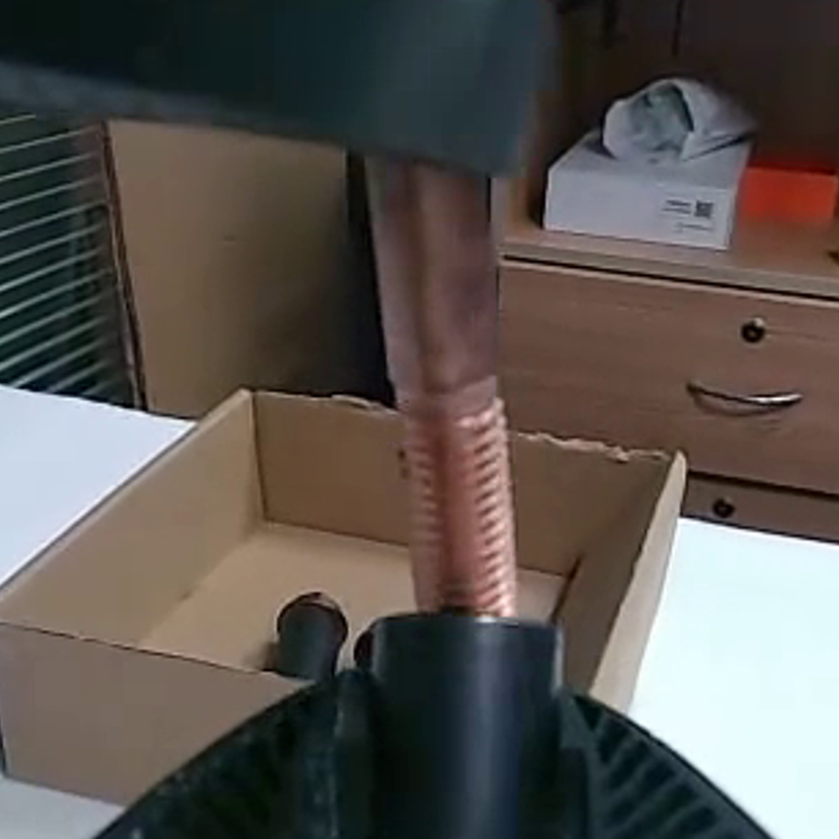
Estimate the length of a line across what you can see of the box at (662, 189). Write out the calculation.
Physical span ≈ 19.2 cm
Endpoints: (549, 179), (735, 196)
Apparent span = √((735 - 549)² + (196 - 179)²) = 187 px
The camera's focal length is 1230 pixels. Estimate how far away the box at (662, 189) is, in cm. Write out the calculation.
Depth = focal length · physical span / apparent span = 1230 · 19.2 / 187 = 126.3 cm
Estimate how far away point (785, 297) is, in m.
1.183
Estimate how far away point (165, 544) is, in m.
0.386
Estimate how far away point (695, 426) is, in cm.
126.7
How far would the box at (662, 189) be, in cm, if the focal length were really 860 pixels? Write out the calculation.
Depth = focal length · physical span / apparent span = 860 · 19.2 / 187 = 88.3 cm
